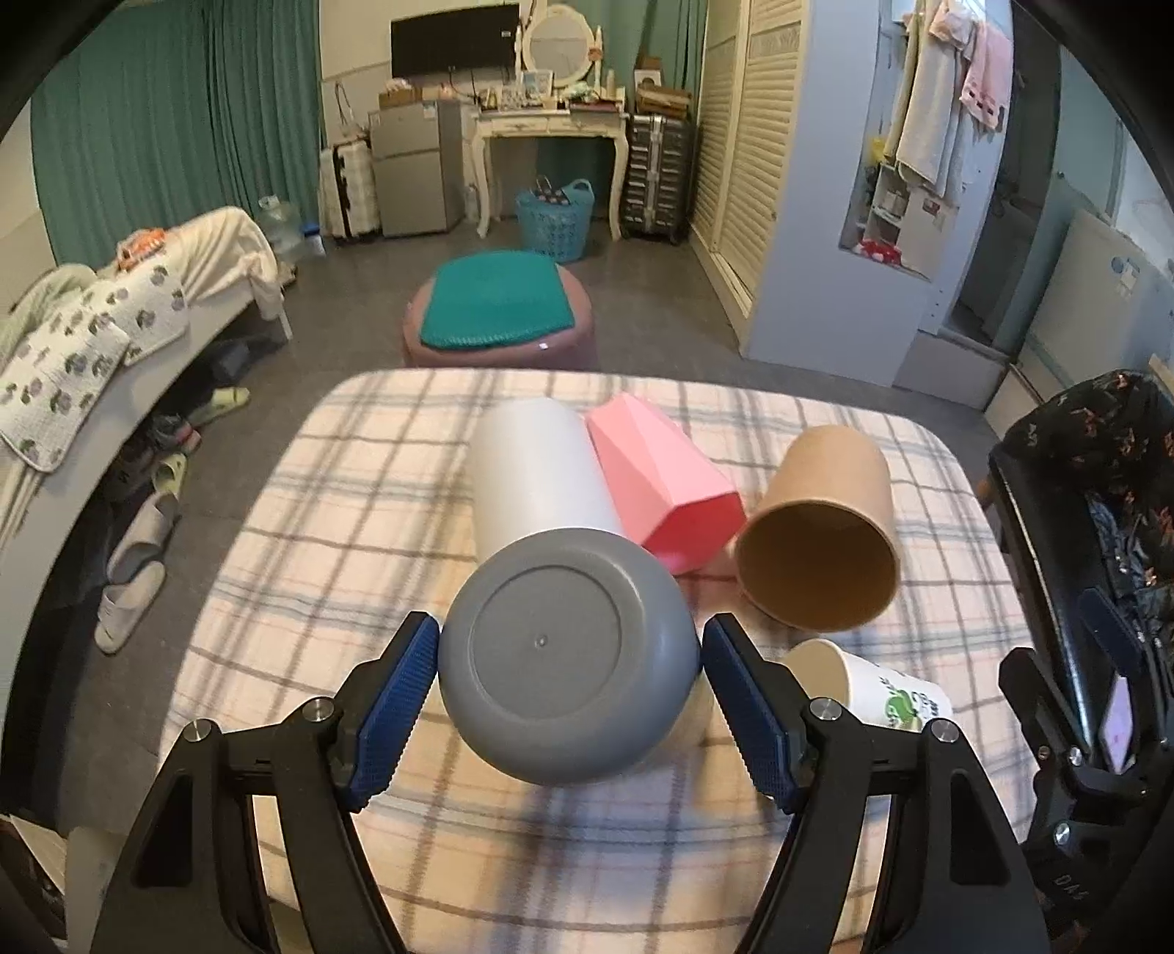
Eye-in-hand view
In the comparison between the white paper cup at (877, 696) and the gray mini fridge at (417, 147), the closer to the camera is the white paper cup.
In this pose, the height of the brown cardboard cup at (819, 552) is 0.09 meters.
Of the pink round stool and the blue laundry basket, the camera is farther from the blue laundry basket.
